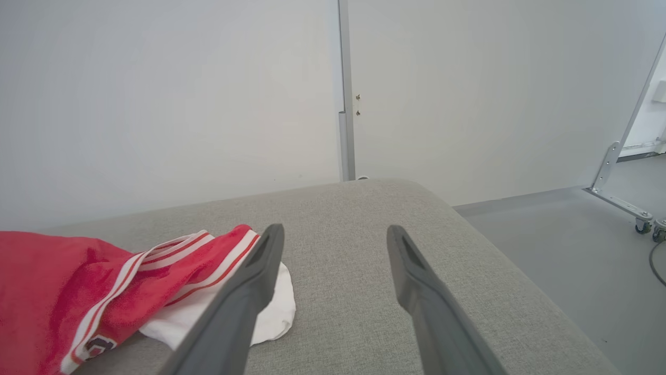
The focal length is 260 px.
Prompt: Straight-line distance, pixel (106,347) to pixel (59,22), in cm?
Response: ~57.8cm

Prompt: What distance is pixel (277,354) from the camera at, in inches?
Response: ~8.7in

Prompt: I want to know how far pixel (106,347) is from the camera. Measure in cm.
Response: ~20.7cm

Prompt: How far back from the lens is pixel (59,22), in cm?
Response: ~43.9cm

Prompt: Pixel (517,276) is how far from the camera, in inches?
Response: ~11.4in

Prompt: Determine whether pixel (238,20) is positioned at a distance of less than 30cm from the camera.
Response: No

